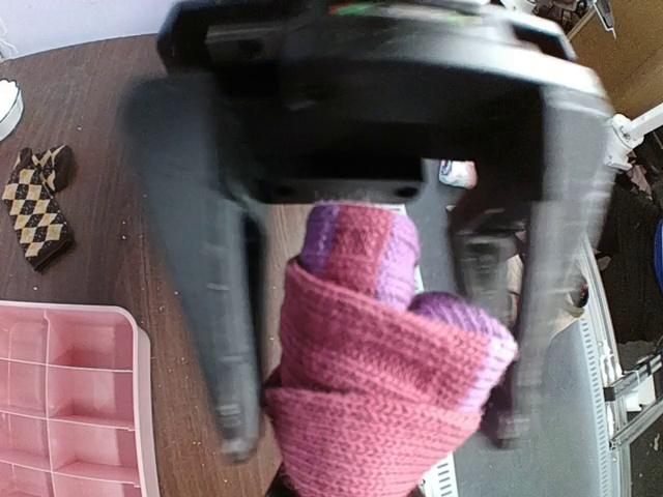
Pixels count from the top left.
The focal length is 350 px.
| pixel (493,345)/pixel (89,434) closer to camera | pixel (493,345) |
| pixel (354,196) observed depth | 0.105 metres |
| distance camera to pixel (264,461) | 0.362 metres |
